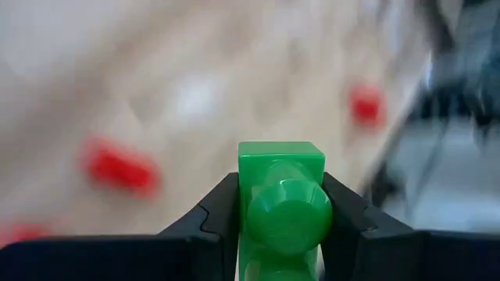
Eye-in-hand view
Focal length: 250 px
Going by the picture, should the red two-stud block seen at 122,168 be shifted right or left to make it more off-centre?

left

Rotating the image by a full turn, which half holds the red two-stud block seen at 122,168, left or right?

left

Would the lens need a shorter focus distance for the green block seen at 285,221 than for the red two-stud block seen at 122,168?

yes

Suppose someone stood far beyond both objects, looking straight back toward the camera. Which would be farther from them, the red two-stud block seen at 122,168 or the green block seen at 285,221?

the green block

